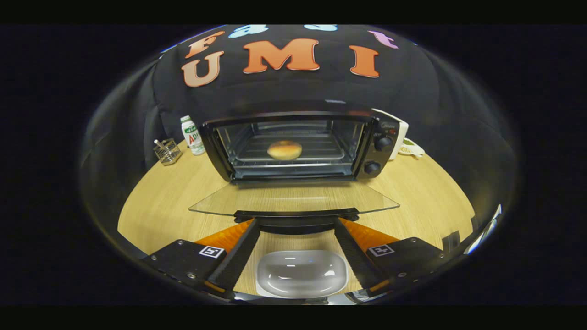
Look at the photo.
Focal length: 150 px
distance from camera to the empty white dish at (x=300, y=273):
182 millimetres.
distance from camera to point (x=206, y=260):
61 millimetres.
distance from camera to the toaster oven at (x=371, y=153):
269 millimetres.
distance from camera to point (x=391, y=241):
87 millimetres.
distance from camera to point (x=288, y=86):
661 millimetres.
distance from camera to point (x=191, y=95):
644 millimetres.
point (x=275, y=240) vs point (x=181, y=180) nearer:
Point (x=275, y=240).
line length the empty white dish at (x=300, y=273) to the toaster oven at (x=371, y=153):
279 millimetres.
